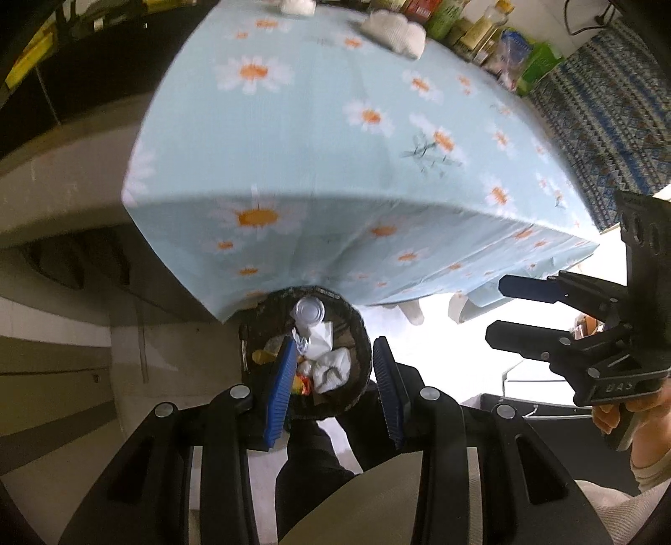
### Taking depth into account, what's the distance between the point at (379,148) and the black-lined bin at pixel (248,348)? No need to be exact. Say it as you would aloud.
fifteen inches

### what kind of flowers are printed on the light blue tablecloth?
daisies

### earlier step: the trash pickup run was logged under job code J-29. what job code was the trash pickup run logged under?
it was logged under job code J-29.

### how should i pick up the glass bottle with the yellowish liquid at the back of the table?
grip it gently around the body and keep it upright

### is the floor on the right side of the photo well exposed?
no, it's blown out to nearly pure white there.

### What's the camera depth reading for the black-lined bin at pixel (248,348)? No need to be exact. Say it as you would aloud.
sixteen inches

